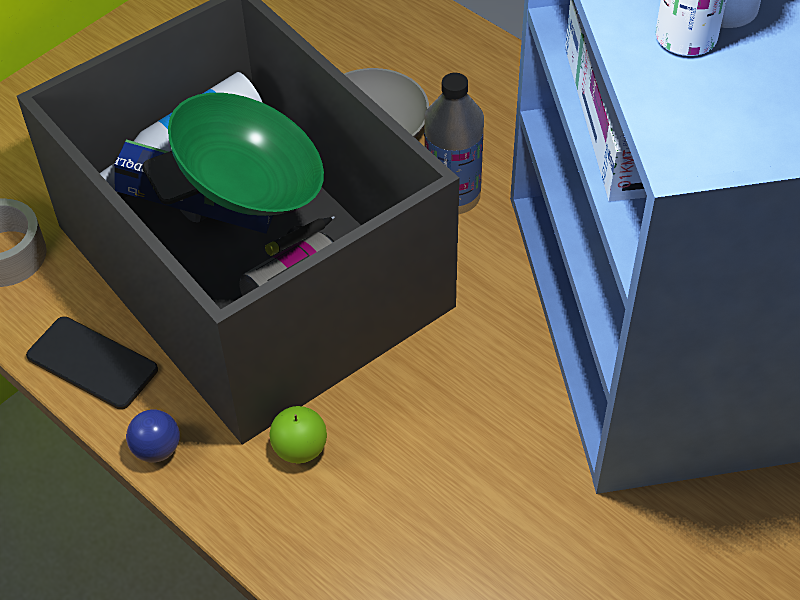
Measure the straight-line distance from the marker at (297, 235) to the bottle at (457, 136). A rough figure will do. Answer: Around 0.2 metres
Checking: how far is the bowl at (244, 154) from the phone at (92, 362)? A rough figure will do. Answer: Around 0.3 metres
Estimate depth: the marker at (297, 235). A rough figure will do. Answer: Around 1.5 metres
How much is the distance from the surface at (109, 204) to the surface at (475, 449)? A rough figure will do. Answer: Around 0.5 metres
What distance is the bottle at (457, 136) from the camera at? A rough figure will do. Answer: Around 1.6 metres
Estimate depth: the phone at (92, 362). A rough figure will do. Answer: Around 1.5 metres
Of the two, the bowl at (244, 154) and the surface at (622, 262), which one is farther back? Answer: The bowl at (244, 154)
